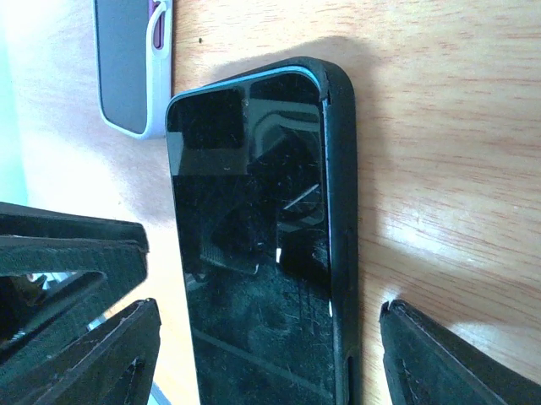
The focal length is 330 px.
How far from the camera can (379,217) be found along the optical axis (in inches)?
3.72

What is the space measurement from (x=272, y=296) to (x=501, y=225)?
6.7 cm

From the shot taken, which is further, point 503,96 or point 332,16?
point 332,16

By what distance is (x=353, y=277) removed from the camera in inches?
3.80

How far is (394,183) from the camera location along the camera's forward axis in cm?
9.0

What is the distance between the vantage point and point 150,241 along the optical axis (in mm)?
212

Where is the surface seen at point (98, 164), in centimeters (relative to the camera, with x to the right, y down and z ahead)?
(-13.3, -2.8, 25.9)

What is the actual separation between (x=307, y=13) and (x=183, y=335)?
0.588ft

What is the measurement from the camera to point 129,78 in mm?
168

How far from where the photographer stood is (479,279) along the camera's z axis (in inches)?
3.08

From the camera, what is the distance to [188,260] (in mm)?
137

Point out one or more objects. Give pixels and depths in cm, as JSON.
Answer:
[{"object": "case wall", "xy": [340, 219], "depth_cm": 9.1}]

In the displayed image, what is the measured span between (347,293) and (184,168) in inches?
2.95

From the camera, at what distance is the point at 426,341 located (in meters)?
0.068

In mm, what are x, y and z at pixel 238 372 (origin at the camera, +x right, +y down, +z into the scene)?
(-12, 69, 131)

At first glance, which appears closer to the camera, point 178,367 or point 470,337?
point 470,337

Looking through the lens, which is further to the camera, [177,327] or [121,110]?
[177,327]
